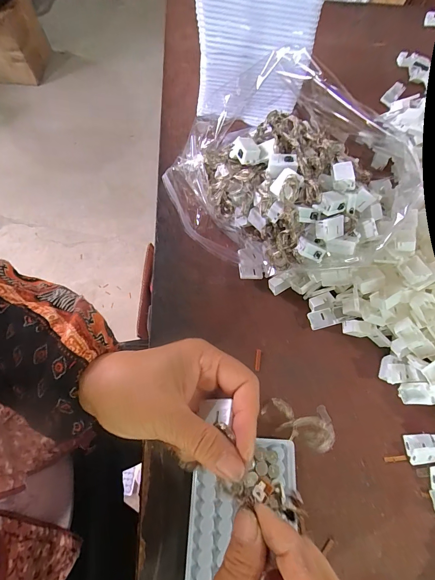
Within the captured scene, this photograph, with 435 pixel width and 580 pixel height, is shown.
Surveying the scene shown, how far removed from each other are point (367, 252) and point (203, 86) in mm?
290

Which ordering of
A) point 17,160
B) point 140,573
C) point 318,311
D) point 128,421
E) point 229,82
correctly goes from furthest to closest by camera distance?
1. point 17,160
2. point 229,82
3. point 318,311
4. point 140,573
5. point 128,421

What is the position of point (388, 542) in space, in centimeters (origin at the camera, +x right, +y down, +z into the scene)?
(15.3, 22.6, 26.8)

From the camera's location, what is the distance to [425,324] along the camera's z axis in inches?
11.44

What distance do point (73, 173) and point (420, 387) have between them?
1.413 m

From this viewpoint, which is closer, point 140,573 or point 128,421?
point 128,421

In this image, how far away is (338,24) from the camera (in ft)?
1.731

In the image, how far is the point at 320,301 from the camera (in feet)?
1.094

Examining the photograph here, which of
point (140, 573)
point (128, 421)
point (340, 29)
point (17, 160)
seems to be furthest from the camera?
point (17, 160)

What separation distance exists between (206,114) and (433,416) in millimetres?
449

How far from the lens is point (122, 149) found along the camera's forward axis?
1341 mm

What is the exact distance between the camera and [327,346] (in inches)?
13.03

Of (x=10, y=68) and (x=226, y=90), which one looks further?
(x=10, y=68)

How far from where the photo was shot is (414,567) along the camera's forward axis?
26.3 cm

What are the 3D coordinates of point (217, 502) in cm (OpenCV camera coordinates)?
(0.0, 19.0, 26.9)

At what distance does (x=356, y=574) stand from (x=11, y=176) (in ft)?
5.110

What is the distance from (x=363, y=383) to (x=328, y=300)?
94 millimetres

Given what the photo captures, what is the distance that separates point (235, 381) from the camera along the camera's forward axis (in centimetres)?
19.6

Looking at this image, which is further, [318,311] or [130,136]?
[130,136]

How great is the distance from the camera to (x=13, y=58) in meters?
1.307

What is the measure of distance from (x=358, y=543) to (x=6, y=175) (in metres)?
1.559

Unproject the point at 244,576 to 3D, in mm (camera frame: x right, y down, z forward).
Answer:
(14, 148, 154)

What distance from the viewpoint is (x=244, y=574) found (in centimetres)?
15.5
